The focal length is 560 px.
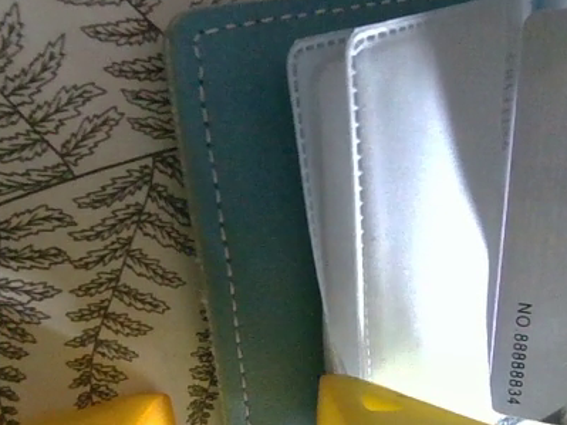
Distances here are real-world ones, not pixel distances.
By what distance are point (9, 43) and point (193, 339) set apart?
0.172ft

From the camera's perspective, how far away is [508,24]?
10.4cm

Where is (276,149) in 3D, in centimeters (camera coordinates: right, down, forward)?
(-0.1, -1.0, 8.7)

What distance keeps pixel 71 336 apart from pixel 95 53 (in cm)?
4.1

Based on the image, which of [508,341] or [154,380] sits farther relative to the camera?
[508,341]

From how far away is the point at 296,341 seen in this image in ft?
0.317

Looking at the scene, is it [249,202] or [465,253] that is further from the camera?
[465,253]

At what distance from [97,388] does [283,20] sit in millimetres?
63

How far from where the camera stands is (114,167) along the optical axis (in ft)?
0.254

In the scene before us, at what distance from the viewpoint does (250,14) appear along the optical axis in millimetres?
81

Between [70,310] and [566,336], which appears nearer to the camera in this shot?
[70,310]

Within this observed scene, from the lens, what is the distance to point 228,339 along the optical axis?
0.090 metres

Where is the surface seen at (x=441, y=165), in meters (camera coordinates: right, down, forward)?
(0.028, -0.008, 0.102)

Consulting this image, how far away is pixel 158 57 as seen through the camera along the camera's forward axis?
0.255 feet

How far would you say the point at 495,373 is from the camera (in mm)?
123

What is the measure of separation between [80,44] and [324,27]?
0.123 ft

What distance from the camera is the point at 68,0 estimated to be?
0.229 feet
